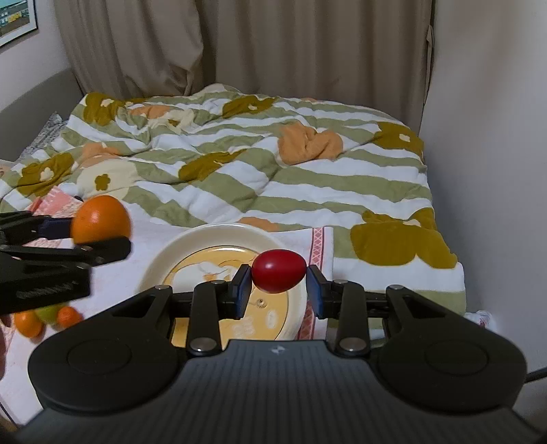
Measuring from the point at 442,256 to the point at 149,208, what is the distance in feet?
2.425

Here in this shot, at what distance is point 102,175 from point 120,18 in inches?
38.70

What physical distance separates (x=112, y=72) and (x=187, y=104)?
0.710 meters

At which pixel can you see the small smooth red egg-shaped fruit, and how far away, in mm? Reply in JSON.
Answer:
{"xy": [278, 271], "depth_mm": 135}

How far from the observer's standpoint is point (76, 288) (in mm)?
105

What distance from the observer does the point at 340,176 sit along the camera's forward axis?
739mm

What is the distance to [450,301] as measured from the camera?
1.188 feet

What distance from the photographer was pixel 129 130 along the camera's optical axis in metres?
0.933

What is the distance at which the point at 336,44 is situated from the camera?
1.021 m

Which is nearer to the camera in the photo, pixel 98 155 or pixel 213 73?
pixel 98 155

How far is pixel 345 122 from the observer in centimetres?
94.8

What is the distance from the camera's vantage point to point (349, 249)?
487mm

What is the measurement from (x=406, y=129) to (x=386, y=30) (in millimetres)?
521

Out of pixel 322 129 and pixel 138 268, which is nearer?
pixel 138 268

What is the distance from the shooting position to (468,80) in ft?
1.952

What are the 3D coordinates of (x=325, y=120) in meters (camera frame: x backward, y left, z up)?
(-0.980, -0.197, 0.364)

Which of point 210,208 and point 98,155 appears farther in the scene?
point 98,155

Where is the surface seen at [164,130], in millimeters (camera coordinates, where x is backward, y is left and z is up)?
(-920, 447, 320)
